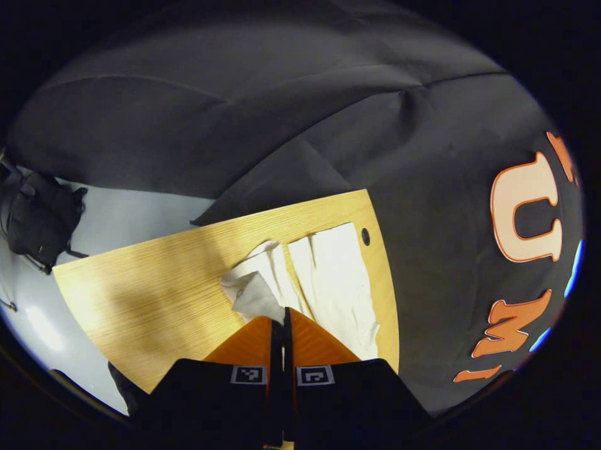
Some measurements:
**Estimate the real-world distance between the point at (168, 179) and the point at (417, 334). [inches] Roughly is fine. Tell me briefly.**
The Euclidean distance from the point at (168, 179) to the point at (417, 334) measures 51 inches.

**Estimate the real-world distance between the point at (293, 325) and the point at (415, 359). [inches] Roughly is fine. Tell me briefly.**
The Euclidean distance from the point at (293, 325) to the point at (415, 359) measures 41 inches.

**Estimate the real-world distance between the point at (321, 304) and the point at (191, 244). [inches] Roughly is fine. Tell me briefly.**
The Euclidean distance from the point at (321, 304) to the point at (191, 244) measures 10 inches.

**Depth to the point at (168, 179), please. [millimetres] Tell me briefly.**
The point at (168, 179) lies at roughly 679 millimetres from the camera.

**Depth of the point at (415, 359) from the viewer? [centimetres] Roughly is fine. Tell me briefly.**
In this image, the depth of the point at (415, 359) is roughly 65 centimetres.

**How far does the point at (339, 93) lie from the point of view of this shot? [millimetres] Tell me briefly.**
Looking through the camera, the point at (339, 93) is about 377 millimetres away.

